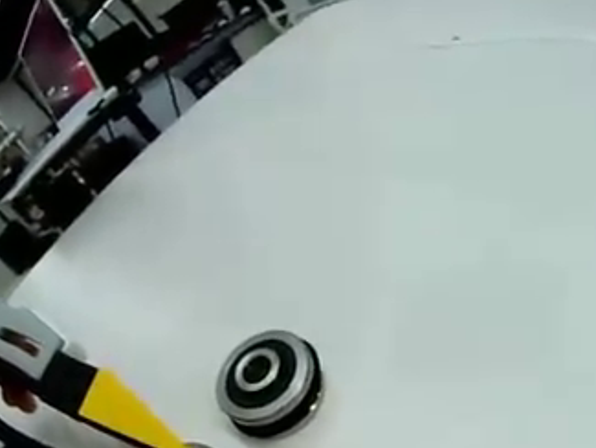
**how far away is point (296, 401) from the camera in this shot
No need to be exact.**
around 0.13 m

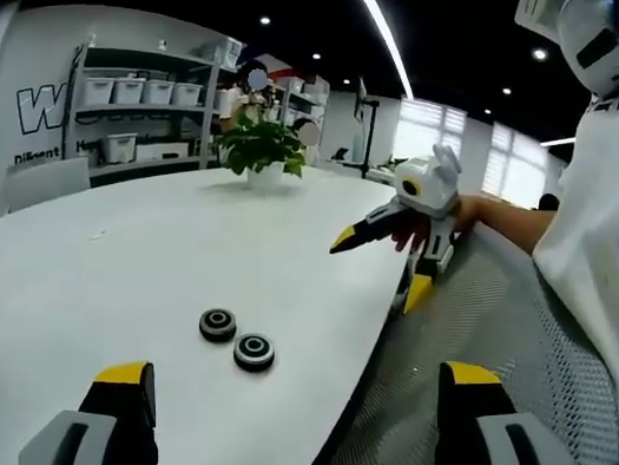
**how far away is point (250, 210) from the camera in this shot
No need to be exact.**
around 0.72 m

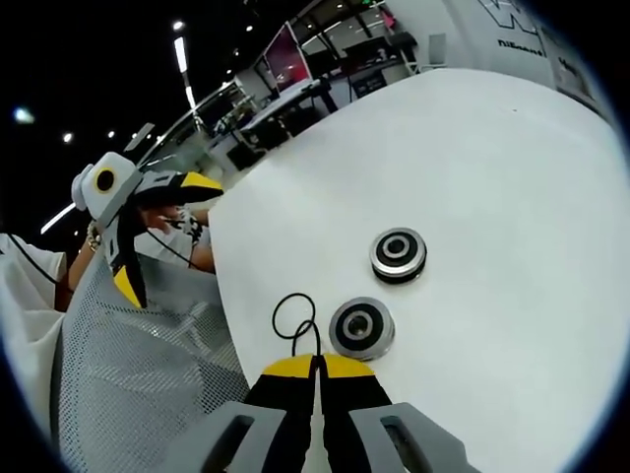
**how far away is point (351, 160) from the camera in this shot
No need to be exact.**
around 0.29 m

